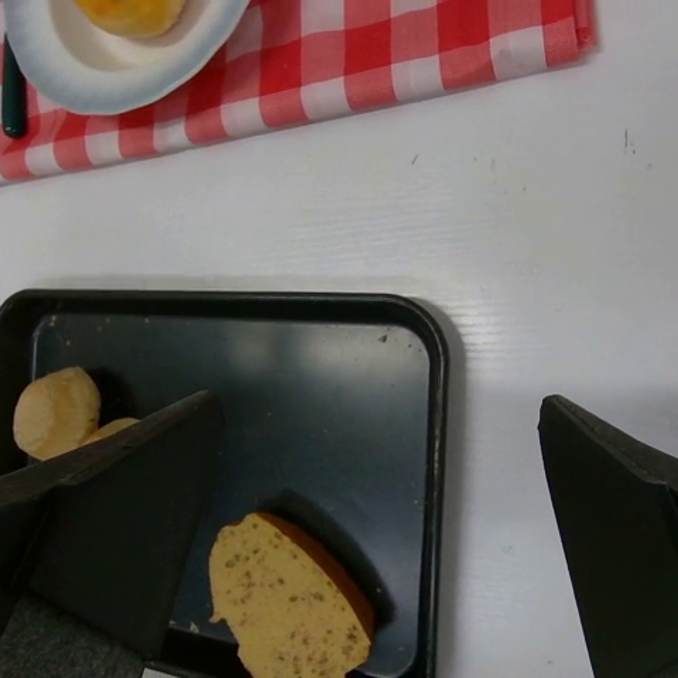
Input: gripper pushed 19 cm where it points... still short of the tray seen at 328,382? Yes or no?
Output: No.
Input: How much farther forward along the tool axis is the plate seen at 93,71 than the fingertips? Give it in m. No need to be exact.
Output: ~0.28 m.
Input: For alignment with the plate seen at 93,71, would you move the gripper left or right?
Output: Left.
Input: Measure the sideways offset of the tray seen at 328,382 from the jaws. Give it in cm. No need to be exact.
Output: 4 cm to the left.
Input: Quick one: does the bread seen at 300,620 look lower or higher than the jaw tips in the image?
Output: Lower.
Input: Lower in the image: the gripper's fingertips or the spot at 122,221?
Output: The gripper's fingertips.
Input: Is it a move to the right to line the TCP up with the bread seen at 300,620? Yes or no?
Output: No.
